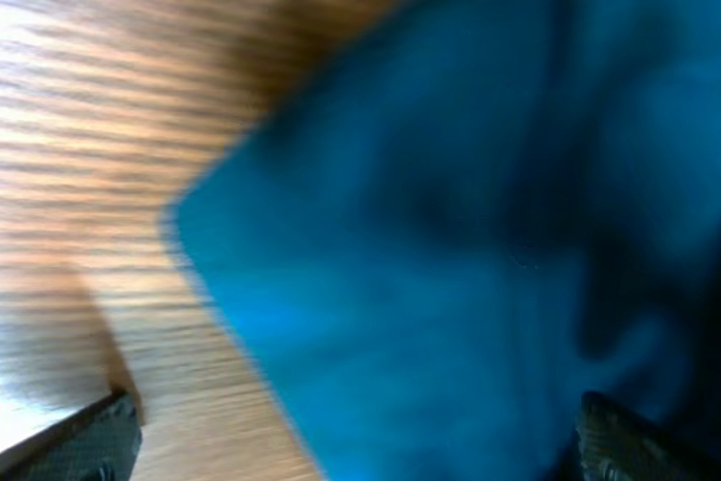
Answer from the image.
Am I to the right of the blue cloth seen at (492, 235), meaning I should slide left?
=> No
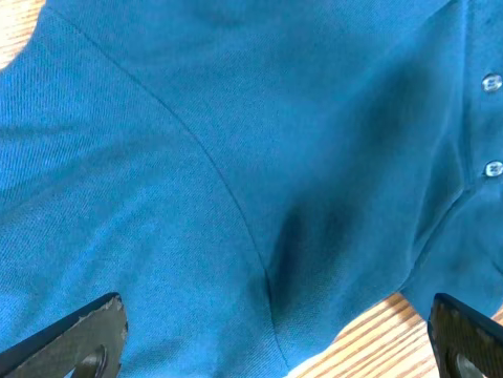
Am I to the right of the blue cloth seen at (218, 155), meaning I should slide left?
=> Yes
